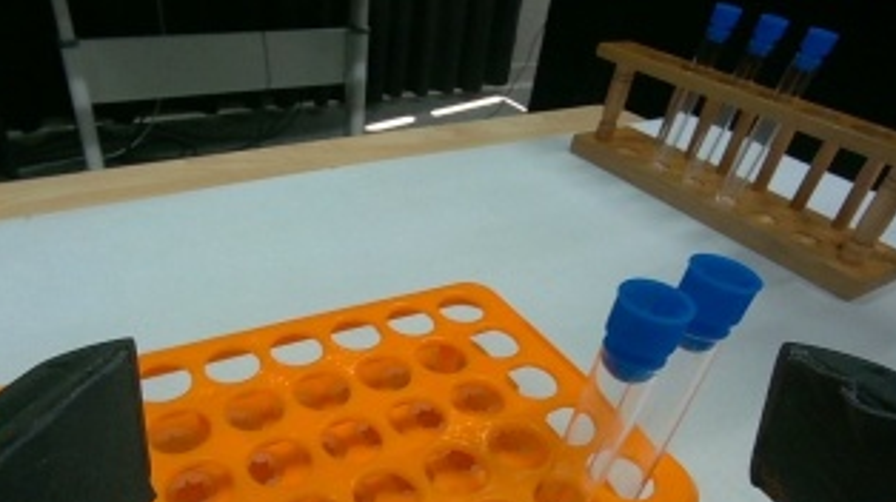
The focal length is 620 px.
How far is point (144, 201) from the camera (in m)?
0.388
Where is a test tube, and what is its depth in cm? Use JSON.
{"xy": [711, 52], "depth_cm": 42.3}
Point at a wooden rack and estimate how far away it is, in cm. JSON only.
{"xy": [834, 249], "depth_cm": 38.7}
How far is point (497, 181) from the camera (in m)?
0.458
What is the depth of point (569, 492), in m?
0.168
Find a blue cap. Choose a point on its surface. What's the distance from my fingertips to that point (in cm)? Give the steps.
Where the fingertips would meet: pixel (443, 381), depth ~ 11.4 cm
Blue cap: pixel (654, 309), depth ~ 13.0 cm
Ahead = object depth - fingertip depth = 13.0 - 11.4 = 1.6 cm
Right of the fingertips ~ 4.6 cm
Down from the fingertips ~ -1.4 cm
Distance = sqrt(ahead**2 + right**2 + down**2) = sqrt(1.6**2 + 4.6**2 + (-1.4)**2) = 5.1 cm
